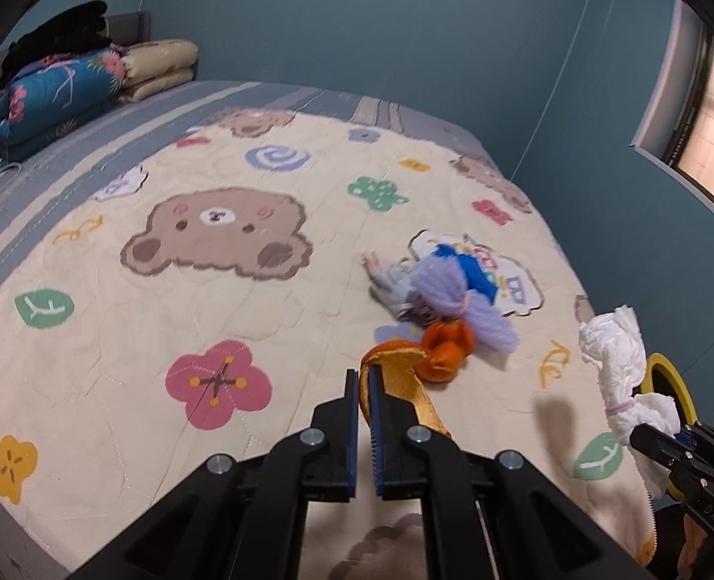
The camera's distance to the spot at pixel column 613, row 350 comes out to 14.2 centimetres.
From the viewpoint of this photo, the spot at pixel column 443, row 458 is 6.7 centimetres away.
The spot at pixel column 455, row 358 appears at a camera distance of 24.0 centimetres.
